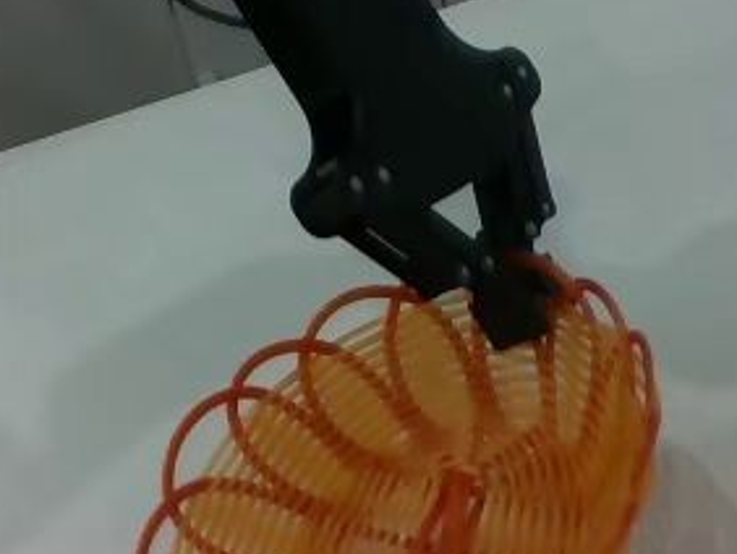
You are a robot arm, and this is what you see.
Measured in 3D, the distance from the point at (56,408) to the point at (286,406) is six inches.
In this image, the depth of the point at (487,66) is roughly seventeen inches.
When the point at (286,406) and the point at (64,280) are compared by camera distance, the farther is the point at (64,280).
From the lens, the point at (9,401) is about twenty-three inches away.
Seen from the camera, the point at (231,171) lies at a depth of twenty-eight inches.
